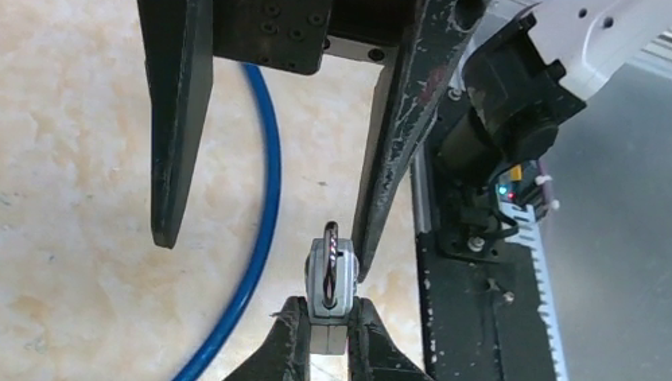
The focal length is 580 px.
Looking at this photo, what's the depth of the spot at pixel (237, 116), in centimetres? 49.5 centimetres.
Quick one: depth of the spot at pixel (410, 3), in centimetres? 17.9 centimetres.
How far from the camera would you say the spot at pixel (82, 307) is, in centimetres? 36.2 centimetres.
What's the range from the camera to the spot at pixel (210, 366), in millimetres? 376 millimetres.
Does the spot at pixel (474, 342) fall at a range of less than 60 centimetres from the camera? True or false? True.
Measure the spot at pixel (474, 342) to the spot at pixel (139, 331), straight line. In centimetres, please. 25.7 centimetres.
